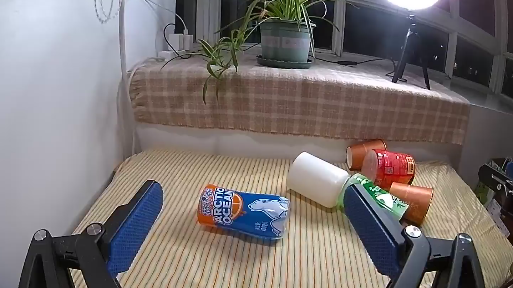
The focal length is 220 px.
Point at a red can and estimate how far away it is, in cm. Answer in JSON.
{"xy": [384, 169], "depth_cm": 34.5}
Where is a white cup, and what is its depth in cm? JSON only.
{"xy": [314, 178], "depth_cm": 34.8}
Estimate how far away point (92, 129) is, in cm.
37.9
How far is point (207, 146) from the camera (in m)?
0.519
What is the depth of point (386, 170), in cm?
34.3
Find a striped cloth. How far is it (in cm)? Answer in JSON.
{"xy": [189, 275], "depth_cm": 22.4}
